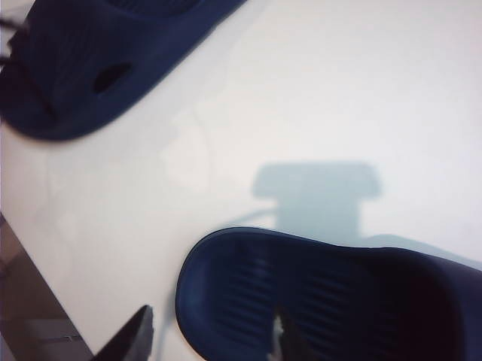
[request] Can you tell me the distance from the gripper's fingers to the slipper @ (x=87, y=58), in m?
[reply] 0.239
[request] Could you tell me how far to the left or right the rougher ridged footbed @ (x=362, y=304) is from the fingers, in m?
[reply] 0.075 to the right
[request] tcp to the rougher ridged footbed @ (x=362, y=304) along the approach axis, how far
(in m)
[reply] 0.072
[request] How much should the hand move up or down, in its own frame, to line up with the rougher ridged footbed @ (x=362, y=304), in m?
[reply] 0.084 down
